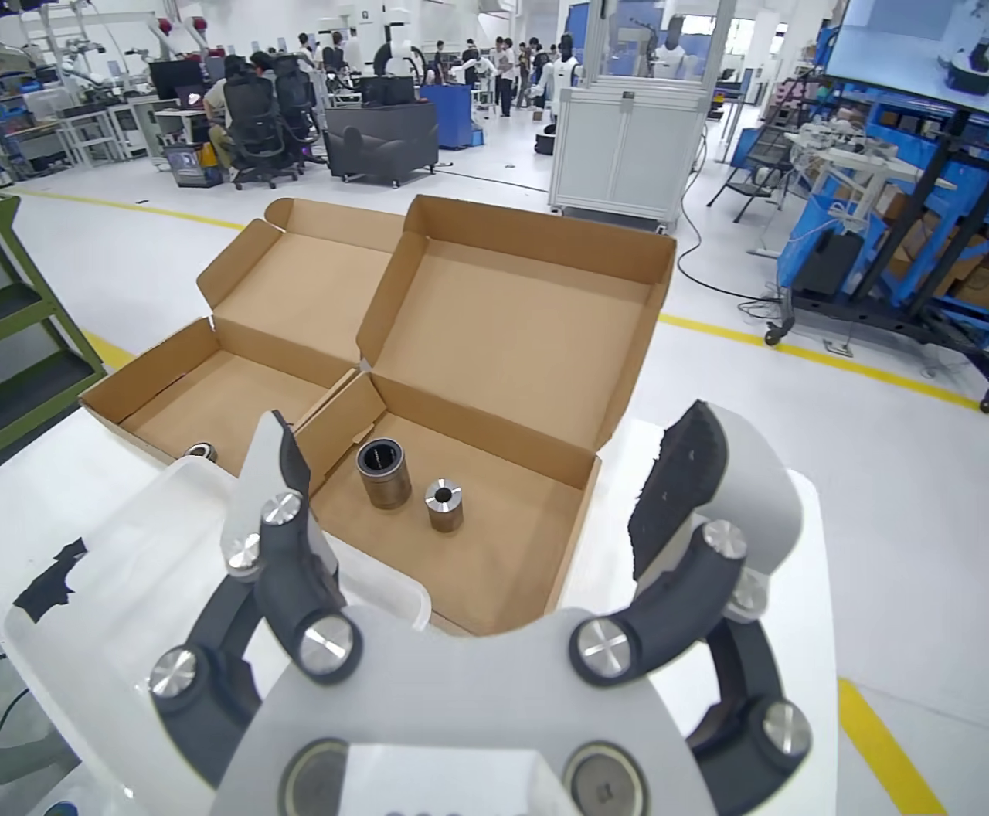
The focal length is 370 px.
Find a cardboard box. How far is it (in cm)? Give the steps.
Location: (506, 332)
Edge pixels: (371, 364), (600, 446)
Size in the image = √((600 - 371)² + (446 - 364)²) = 243 px
Physical size ≈ 30.3 cm
Depth = focal length · physical size / size in the image = 370 · 30.3 / 243 = 46.1 cm
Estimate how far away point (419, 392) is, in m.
0.464
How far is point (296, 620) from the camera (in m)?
0.064
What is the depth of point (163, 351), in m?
0.533
